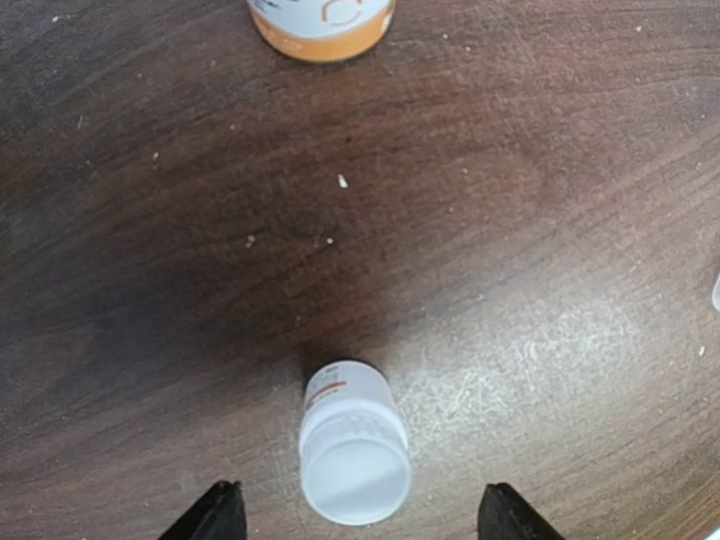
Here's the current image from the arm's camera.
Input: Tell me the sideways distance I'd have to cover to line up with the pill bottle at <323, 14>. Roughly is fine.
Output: left: 1 centimetre
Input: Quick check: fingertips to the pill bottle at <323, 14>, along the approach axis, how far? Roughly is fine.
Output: 6 centimetres
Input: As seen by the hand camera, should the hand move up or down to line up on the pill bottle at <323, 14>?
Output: up
